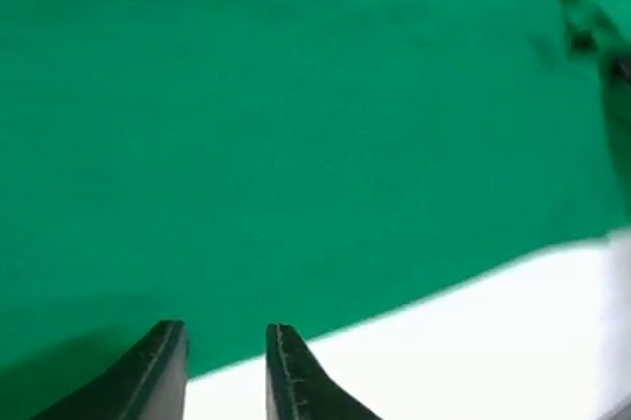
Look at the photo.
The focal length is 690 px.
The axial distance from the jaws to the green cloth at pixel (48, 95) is 4.1 cm.
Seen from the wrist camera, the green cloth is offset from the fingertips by 3.9 cm to the left.
